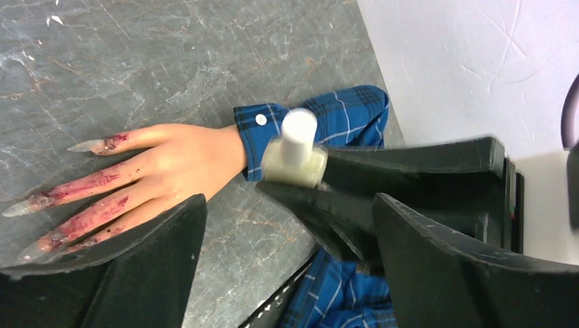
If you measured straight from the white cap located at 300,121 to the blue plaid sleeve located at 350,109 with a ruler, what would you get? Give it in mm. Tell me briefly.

It's about 336 mm.

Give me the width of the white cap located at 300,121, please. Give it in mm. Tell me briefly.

Something like 15 mm.

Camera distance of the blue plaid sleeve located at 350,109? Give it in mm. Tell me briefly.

Approximately 453 mm.

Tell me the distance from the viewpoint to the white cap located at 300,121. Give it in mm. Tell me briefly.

About 134 mm.

